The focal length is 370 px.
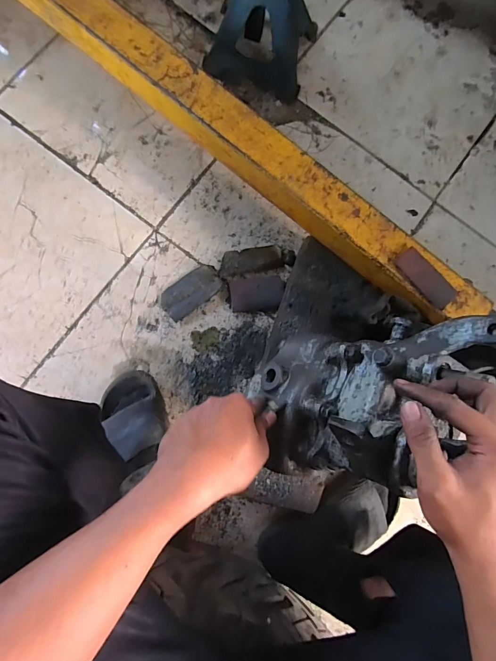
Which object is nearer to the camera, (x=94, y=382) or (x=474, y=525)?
(x=474, y=525)

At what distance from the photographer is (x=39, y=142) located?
67.9 centimetres

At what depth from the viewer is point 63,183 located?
683mm

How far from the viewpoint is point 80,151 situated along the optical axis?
27.27 inches

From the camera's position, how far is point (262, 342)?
69.3 cm

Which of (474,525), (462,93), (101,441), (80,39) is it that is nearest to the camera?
(474,525)

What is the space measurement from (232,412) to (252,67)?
684mm

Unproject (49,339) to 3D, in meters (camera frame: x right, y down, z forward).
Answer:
(-0.350, 0.015, 0.657)

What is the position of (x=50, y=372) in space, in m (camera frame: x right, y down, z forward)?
(-0.347, 0.073, 0.655)

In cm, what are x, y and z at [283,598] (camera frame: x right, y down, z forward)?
(5.1, 38.5, 53.7)

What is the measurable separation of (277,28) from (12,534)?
799mm

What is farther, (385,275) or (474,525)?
(385,275)

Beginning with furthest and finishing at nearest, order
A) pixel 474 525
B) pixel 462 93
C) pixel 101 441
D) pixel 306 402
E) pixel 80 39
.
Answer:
pixel 462 93
pixel 80 39
pixel 101 441
pixel 306 402
pixel 474 525

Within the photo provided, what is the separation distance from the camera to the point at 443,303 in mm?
558

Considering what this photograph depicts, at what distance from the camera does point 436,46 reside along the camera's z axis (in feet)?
2.489

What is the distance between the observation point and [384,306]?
0.570m

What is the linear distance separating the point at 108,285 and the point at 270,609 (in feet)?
1.860

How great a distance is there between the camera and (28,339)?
0.652 meters

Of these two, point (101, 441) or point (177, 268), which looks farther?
point (177, 268)

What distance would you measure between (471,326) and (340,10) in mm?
723

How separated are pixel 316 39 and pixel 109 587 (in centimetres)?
93.0

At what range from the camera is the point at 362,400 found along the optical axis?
40.8 cm

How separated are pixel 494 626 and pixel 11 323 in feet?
2.428
